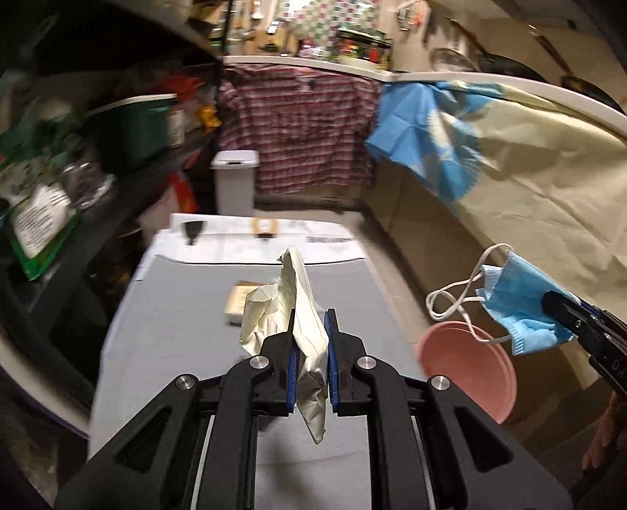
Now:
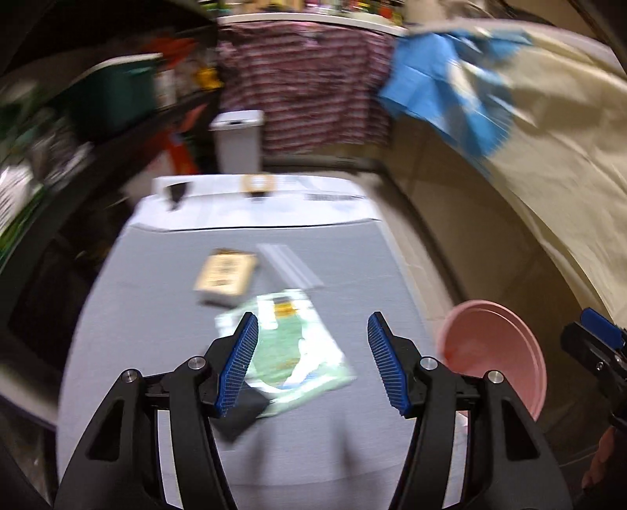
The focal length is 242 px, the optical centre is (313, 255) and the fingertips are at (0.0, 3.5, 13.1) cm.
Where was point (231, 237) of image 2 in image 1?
[246, 271]
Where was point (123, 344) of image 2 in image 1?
[157, 359]
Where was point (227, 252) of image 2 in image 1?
[247, 283]
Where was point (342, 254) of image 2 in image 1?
[339, 288]
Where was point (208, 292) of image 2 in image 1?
[235, 316]
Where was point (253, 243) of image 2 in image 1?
[267, 277]
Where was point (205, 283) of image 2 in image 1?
[232, 307]
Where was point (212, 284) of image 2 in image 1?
[238, 309]
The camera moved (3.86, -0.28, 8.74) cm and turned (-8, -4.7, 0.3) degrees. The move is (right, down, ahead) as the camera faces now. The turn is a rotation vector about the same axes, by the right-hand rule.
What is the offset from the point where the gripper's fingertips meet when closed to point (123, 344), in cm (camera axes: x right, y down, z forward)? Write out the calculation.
Same point in image 1: (157, 359)
Lens distortion: too large to triangulate
Depth by eye ≈ 20.4 cm
Right of the camera ≈ -22.5 cm
Down from the camera ≈ 10.6 cm
Offset = (right, down, depth) - fingertips = (-22.5, 10.6, 20.4) - (0.0, 3.5, 13.1) = (-22.5, 7.1, 7.3) cm
Is that point where the fingertips would close? no
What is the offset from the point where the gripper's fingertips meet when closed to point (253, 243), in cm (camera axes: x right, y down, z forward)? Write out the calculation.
Same point in image 1: (267, 277)
Lens distortion: small
Corrected for the turn = (267, 277) rotated by (8, 4.7, -0.3) degrees = (287, 243)
Disparity in x = 287 - 253 = 34 px
Pixels from centre = 287 - 313 = -26 px
Depth = (focal length * move right - pixels from centre * move ahead) / disparity = (242 * 3.86 - (-26) * 8.74) / 34 = (934.12 - (-227.24)) / 34 = 1161.36 / 34 = 34.2 cm
Right of the camera ≈ -8.7 cm
Down from the camera ≈ -1.6 cm
Offset = (right, down, depth) - fingertips = (-8.7, -1.6, 34.2) - (0.0, 3.5, 13.1) = (-8.7, -5.1, 21.1) cm
Is that point where the fingertips would close? no
